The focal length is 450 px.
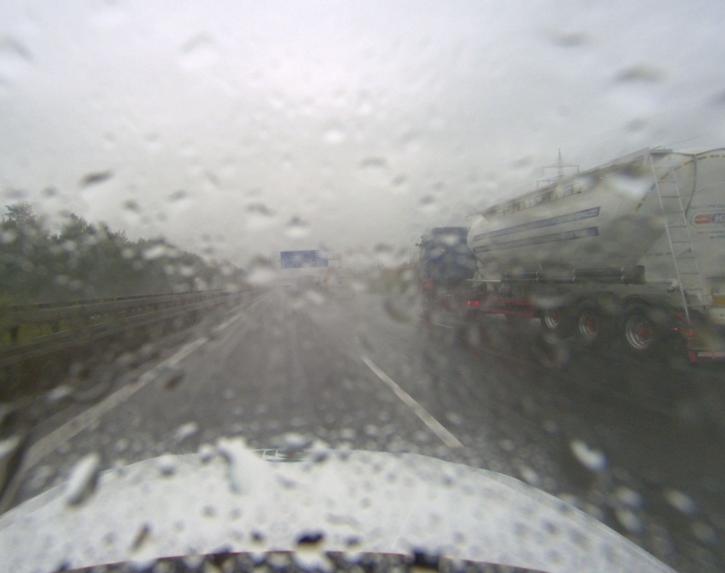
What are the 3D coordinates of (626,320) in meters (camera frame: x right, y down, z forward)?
(4.76, 0.61, 9.46)

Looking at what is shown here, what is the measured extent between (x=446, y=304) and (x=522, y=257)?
5814mm

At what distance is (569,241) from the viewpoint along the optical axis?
10926mm

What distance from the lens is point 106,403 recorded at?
5338 mm

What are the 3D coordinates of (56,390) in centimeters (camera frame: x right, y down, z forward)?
(-465, 157, 604)

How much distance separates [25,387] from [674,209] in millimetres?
10635

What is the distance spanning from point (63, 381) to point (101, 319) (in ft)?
12.2

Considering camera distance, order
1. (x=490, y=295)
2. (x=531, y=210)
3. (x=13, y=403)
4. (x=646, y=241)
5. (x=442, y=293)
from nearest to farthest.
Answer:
(x=13, y=403)
(x=646, y=241)
(x=531, y=210)
(x=490, y=295)
(x=442, y=293)

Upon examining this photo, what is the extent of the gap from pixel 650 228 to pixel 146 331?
1125 centimetres

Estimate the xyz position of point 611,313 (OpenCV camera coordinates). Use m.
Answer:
(4.82, 0.54, 10.12)

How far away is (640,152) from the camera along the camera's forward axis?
9021 millimetres

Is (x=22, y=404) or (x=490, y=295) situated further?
(x=490, y=295)

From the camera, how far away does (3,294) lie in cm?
1012

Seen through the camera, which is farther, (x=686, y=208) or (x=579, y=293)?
(x=579, y=293)

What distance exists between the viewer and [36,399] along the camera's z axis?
18.2 ft

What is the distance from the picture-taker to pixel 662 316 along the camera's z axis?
8.86m

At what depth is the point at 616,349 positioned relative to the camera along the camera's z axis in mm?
9713

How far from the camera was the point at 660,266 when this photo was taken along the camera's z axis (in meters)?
8.82

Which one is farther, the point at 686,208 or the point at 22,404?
the point at 686,208

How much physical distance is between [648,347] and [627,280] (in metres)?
1.27

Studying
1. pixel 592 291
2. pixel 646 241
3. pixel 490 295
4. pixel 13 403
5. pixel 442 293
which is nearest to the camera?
pixel 13 403

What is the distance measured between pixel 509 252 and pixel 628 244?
4.15 meters

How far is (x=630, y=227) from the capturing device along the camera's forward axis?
30.5 feet
